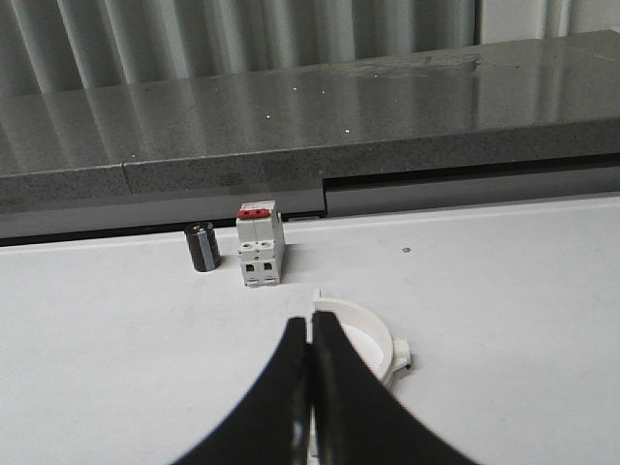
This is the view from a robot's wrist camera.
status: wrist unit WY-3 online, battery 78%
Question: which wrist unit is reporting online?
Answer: The wrist unit online is WY-3.

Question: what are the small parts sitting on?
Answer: A plain white or pale grey surface

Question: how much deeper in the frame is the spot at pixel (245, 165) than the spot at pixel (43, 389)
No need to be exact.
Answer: about 176 mm

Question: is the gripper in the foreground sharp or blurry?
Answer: It's blurry, while the parts further back look fairly sharp.

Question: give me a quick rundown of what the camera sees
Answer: A pale work surface holds a small black cylinder-like part, a white block with a red top, and a round white piece partly hidden by the dark gripper. Behind them is a dark speckled stone-like slab, with light vertical panels at the back.

